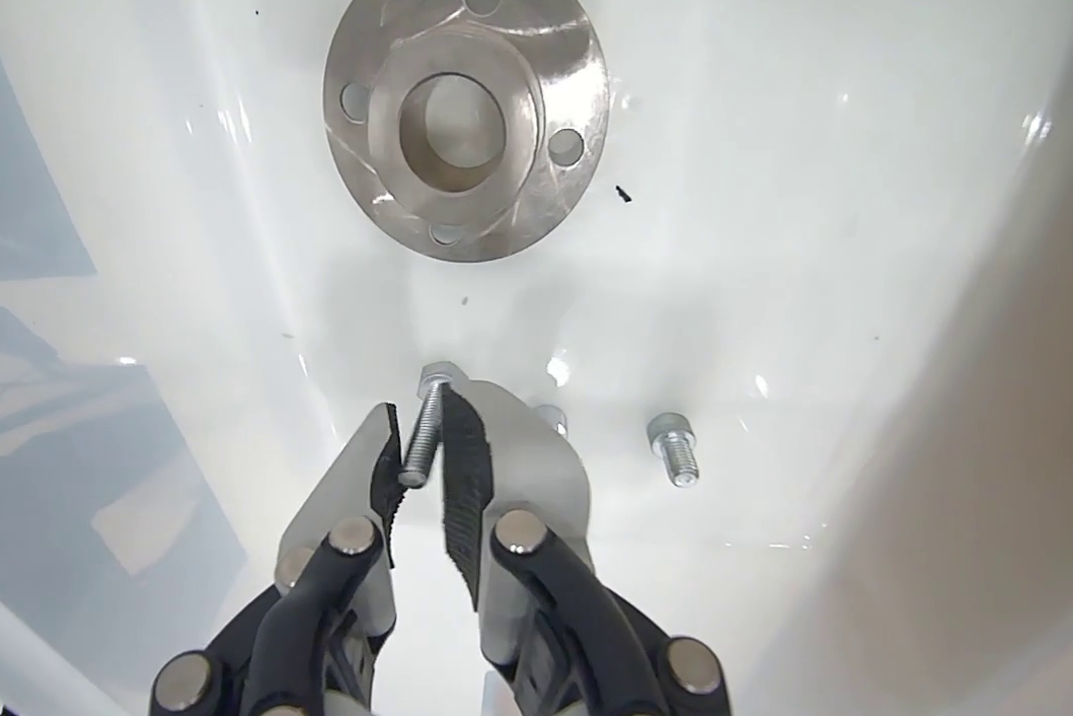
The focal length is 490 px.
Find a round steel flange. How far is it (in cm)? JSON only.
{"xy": [464, 82], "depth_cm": 8.2}
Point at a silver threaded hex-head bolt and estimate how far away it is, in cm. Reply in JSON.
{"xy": [671, 435], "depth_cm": 13.8}
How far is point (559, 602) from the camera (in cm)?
7.5
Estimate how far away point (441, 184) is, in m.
0.089
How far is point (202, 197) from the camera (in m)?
0.119
